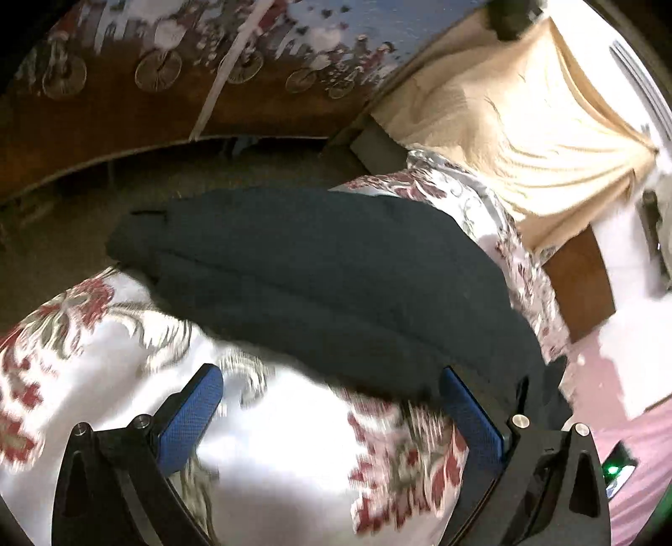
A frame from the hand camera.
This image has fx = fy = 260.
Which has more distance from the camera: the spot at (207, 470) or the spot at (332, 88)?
the spot at (332, 88)
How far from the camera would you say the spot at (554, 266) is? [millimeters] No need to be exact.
about 1175 millimeters
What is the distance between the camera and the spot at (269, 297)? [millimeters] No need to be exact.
about 125 millimeters
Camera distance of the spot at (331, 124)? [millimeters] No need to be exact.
about 805 millimeters
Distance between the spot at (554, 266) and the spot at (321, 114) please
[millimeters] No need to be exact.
about 1566 millimeters
